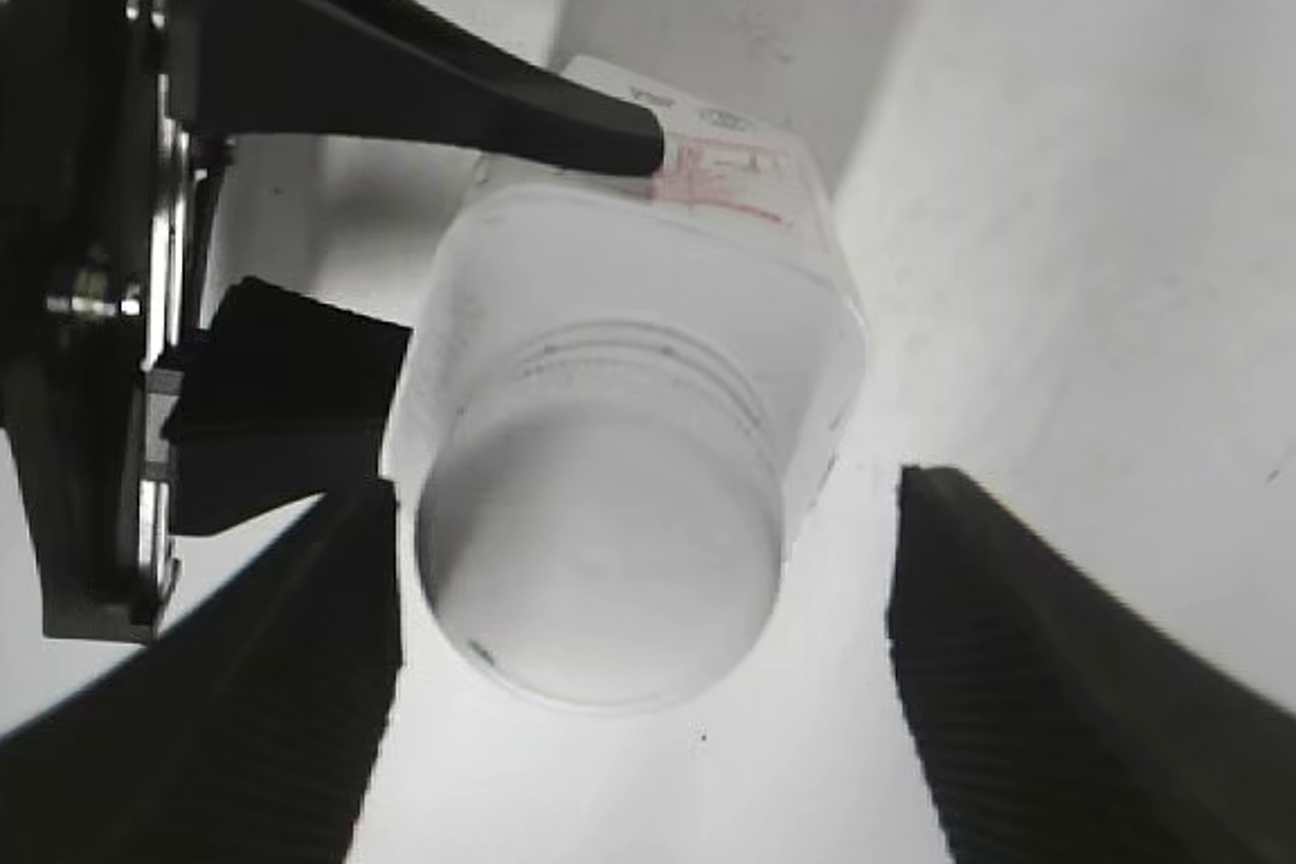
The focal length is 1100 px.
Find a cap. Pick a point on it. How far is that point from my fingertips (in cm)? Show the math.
Where the fingertips would meet: pixel (646, 553), depth: about 12.1 cm
Cap: pixel (601, 568), depth: about 11.7 cm
Ahead = object depth - fingertip depth = 11.7 - 12.1 = -0.4 cm
Right of the fingertips: about -0.5 cm
Down from the fingertips: about 0.1 cm
Distance = sqrt(ahead^2 + right^2 + down^2) = sqrt((-0.4)^2 + (-0.5)^2 + 0.1^2) = 0.6 cm
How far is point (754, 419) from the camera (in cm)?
12.6
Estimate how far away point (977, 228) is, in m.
0.225
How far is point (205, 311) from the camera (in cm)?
24.4
